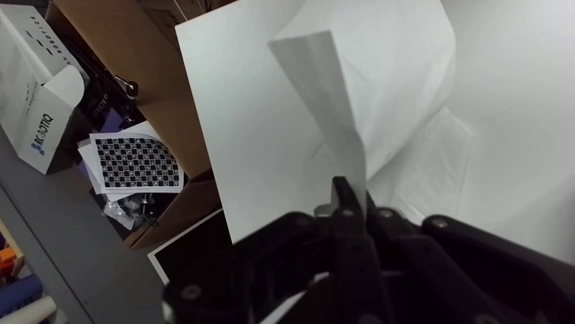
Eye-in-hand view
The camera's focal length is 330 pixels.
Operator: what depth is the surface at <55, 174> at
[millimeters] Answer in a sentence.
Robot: Along the camera's viewing axis, the surface at <55, 174> is 1292 millimeters out.
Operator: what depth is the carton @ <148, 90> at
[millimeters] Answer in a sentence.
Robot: Along the camera's viewing axis, the carton @ <148, 90> is 1069 millimeters out.
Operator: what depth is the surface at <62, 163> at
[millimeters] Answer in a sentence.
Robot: Along the camera's viewing axis, the surface at <62, 163> is 1288 millimeters out.
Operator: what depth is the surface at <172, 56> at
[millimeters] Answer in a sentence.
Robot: Along the camera's viewing axis, the surface at <172, 56> is 1233 millimeters out.
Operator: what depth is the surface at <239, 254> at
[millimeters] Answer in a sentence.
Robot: Along the camera's viewing axis, the surface at <239, 254> is 101 millimeters out.
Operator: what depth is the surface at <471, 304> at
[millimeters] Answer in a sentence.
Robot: Along the camera's viewing axis, the surface at <471, 304> is 74 millimeters out.
